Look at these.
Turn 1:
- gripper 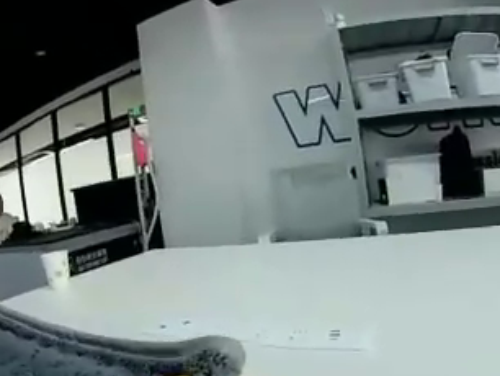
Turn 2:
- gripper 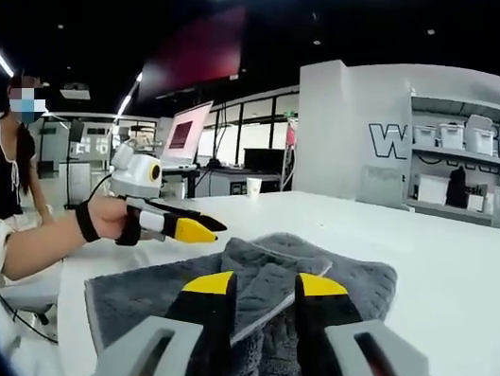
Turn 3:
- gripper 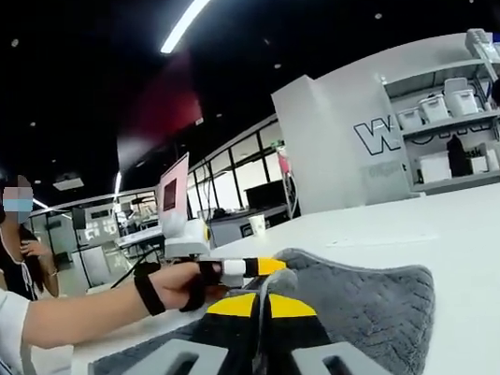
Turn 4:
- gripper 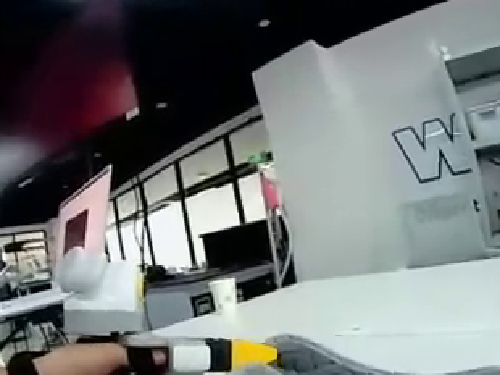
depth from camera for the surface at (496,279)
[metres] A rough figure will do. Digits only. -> 0.5
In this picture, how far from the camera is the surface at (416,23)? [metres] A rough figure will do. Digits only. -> 2.4
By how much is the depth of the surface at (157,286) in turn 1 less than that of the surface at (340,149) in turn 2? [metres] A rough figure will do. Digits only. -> 1.8
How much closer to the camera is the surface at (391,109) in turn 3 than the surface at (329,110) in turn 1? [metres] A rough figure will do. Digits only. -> 1.1
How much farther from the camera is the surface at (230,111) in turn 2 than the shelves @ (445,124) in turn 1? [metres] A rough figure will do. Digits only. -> 2.8
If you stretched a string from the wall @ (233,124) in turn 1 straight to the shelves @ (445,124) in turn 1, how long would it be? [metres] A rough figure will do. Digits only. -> 1.6
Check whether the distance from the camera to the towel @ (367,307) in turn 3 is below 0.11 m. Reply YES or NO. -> NO
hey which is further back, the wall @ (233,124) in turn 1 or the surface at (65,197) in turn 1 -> surface at (65,197) in turn 1
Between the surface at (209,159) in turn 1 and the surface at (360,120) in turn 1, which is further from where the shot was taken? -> surface at (209,159) in turn 1
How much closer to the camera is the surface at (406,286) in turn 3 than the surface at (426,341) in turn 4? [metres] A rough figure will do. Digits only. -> 0.2
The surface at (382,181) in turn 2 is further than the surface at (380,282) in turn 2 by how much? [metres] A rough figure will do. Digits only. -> 1.4
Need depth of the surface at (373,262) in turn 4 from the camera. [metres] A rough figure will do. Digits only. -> 2.5
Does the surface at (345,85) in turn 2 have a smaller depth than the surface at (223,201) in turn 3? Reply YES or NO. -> YES
